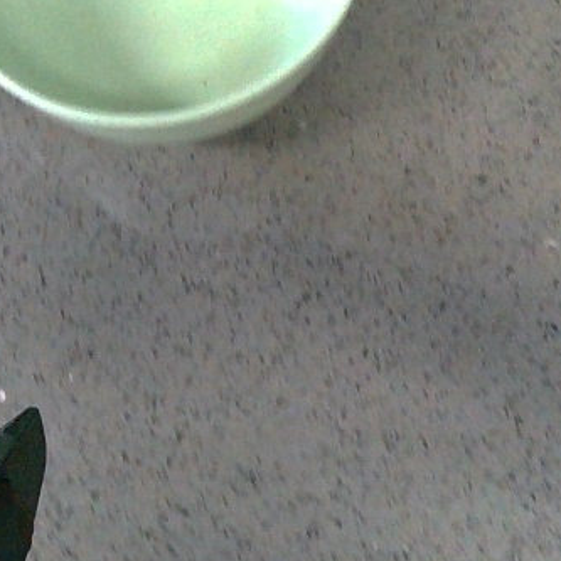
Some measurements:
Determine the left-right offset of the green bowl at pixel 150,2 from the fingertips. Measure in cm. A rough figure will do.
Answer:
Left by 5 centimetres.
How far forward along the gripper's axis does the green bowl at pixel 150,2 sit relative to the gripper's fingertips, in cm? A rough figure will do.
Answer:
20 centimetres.
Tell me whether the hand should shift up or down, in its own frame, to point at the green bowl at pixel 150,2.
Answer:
Up.
